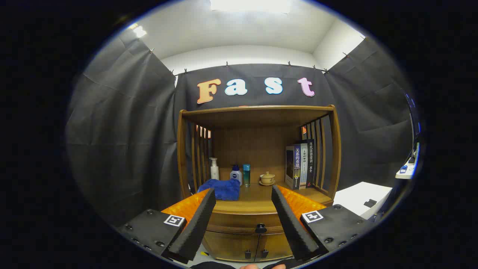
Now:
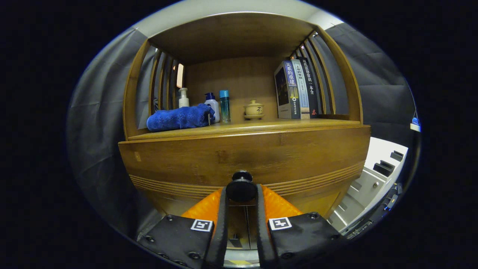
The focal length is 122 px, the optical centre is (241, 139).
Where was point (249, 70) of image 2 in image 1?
[266, 142]
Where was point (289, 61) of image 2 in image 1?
[298, 145]
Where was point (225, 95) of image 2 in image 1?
[247, 168]
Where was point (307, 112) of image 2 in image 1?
[304, 184]
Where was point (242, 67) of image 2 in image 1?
[261, 138]
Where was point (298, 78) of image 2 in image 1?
[302, 162]
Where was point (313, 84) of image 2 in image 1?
[313, 163]
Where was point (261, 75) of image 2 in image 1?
[275, 146]
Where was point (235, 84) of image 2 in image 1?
[254, 154]
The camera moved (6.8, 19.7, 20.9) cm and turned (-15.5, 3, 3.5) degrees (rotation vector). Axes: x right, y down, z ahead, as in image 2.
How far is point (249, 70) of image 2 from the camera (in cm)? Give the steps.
Match in image 1: (266, 142)
Lens distortion: too large to triangulate
Depth by eye: about 50.4 cm
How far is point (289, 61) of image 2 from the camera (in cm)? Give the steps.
Match in image 1: (298, 145)
Lens distortion: too large to triangulate
Depth by eye: about 32.9 cm
